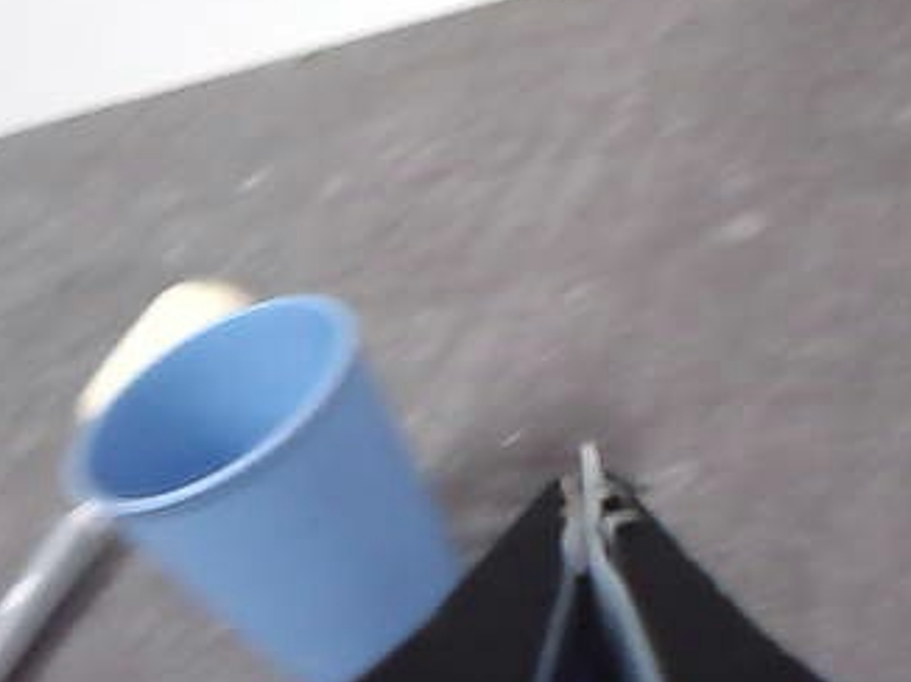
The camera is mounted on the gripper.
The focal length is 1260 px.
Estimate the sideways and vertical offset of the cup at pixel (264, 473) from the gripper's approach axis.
left 7.9 centimeters, then down 8.6 centimeters
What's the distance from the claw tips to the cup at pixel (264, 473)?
19.4 centimeters
